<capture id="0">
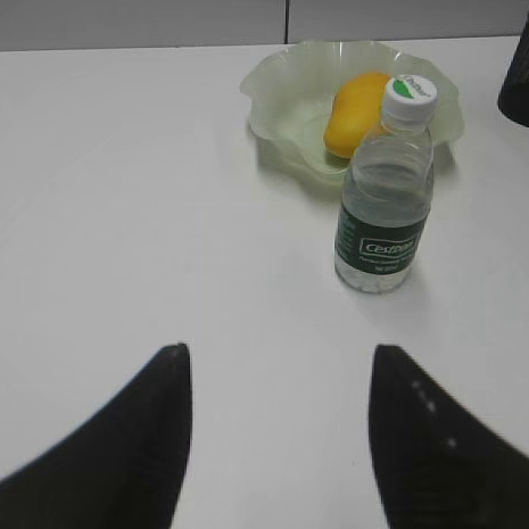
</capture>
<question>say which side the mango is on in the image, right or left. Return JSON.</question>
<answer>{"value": "right"}</answer>
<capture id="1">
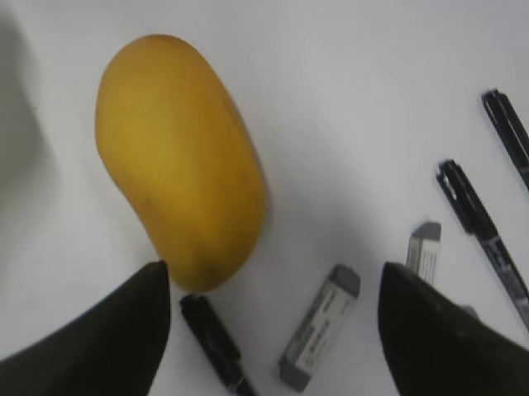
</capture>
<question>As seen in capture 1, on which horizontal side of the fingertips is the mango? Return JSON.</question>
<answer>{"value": "left"}</answer>
